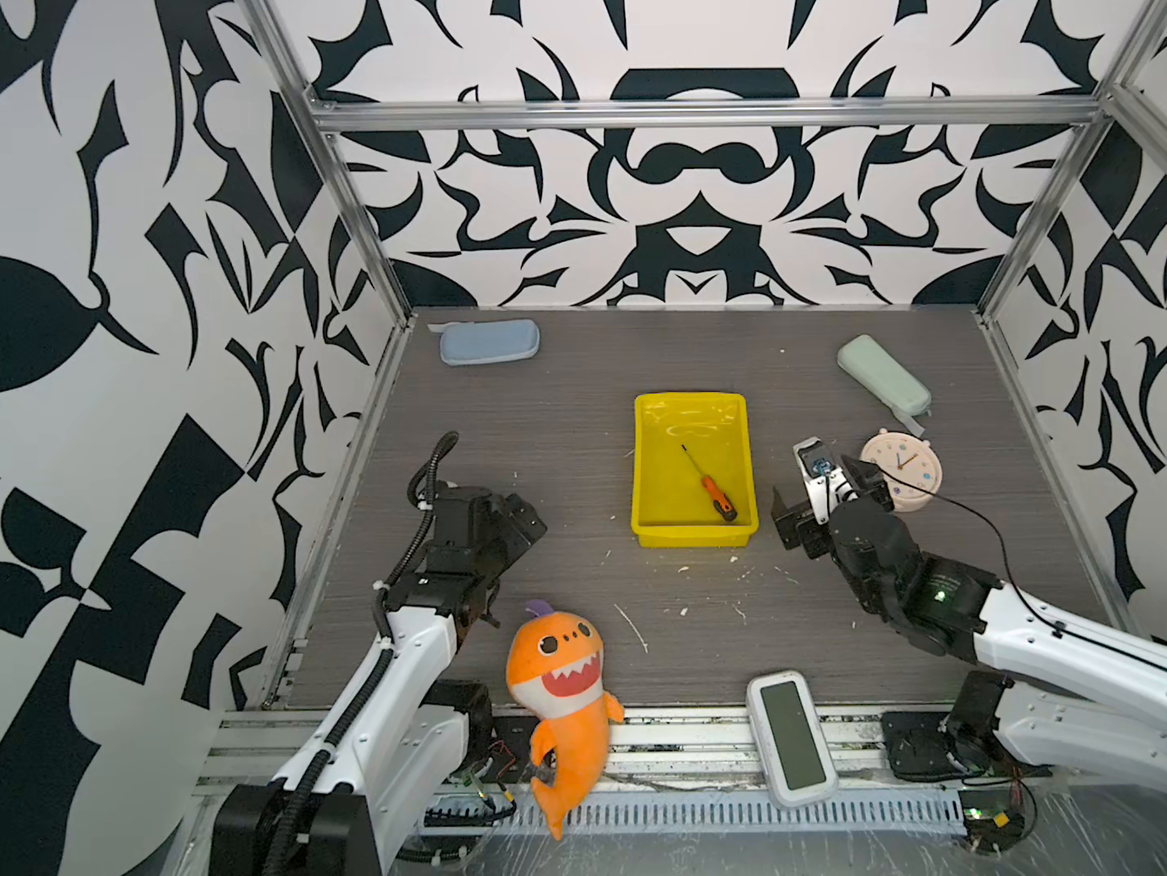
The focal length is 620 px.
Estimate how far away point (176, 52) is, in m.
0.72
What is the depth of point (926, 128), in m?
0.99
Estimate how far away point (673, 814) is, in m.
0.71
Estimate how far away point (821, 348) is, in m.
1.17
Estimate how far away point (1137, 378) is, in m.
0.89
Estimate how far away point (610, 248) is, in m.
1.17
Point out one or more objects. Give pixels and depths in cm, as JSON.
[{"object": "orange shark plush toy", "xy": [554, 660], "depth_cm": 74.5}]
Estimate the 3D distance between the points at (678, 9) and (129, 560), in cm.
92.8
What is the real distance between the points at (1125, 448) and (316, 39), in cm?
131.1
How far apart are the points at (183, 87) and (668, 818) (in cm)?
101.7
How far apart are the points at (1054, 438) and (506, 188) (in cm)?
105.1
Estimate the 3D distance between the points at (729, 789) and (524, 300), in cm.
91.5
